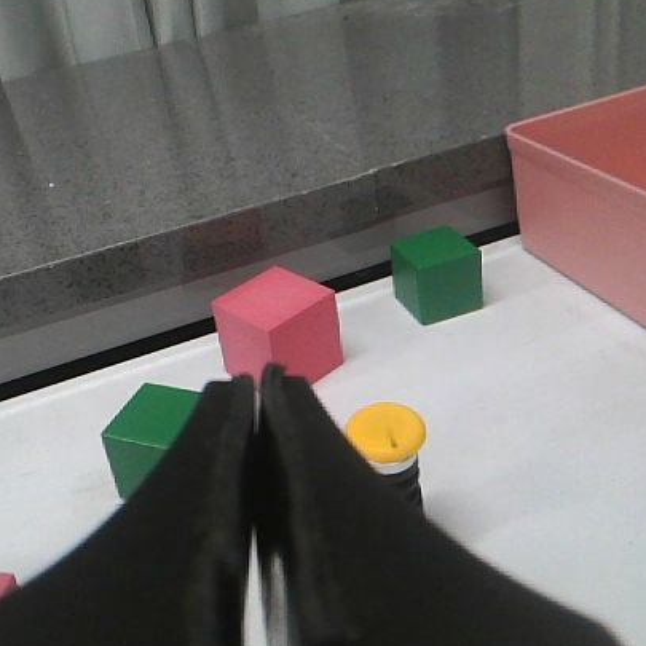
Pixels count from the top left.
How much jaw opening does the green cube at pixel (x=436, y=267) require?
65 millimetres
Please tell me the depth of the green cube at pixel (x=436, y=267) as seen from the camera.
541 millimetres
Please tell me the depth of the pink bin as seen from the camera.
616 millimetres
